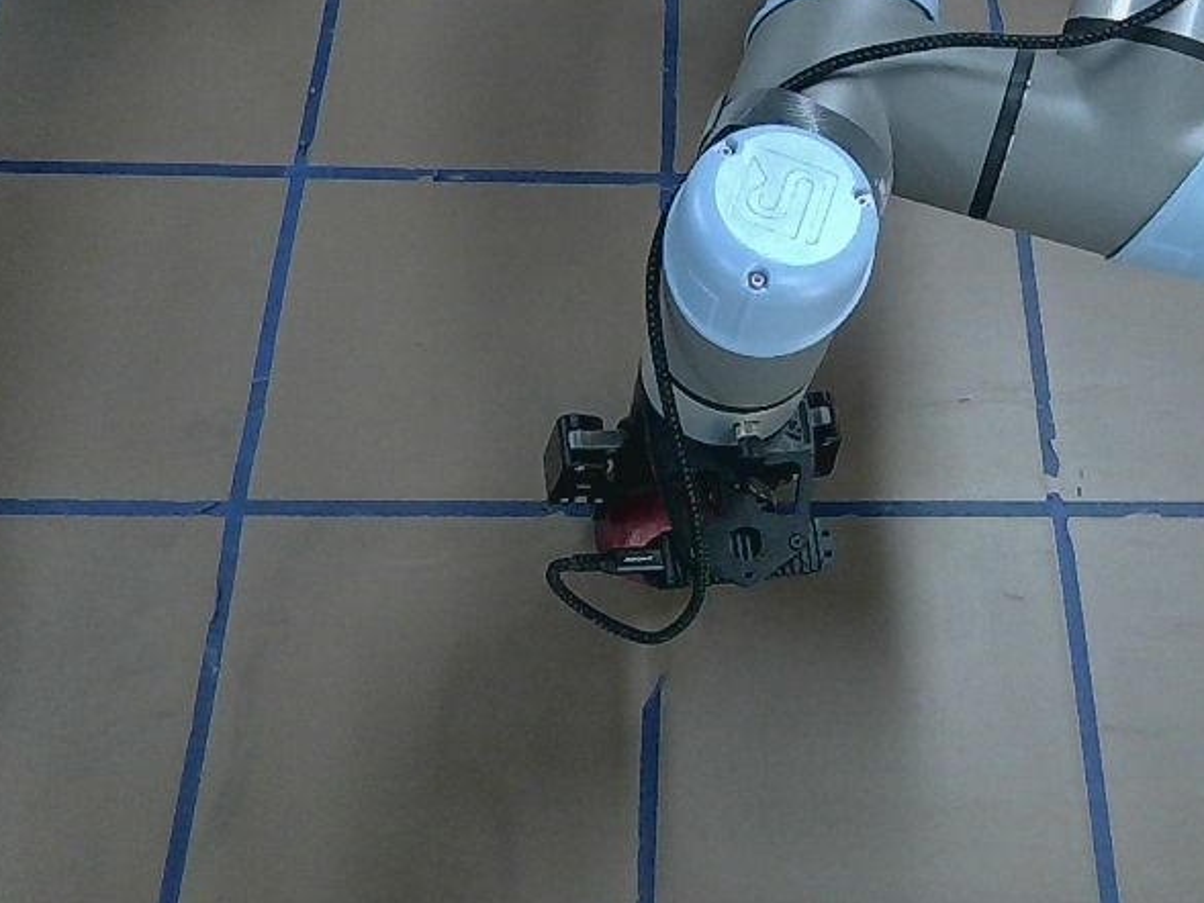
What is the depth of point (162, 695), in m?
0.785
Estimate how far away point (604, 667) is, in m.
0.804
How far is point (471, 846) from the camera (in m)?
0.752
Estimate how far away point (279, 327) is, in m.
0.901
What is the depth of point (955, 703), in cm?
80.3
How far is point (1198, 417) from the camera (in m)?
0.899
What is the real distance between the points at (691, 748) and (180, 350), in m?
0.406
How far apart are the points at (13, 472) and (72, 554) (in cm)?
6.6
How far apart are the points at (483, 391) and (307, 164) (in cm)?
21.4
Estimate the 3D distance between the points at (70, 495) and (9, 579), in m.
0.056
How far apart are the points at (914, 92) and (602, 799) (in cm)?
43.1
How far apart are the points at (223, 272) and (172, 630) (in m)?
0.236
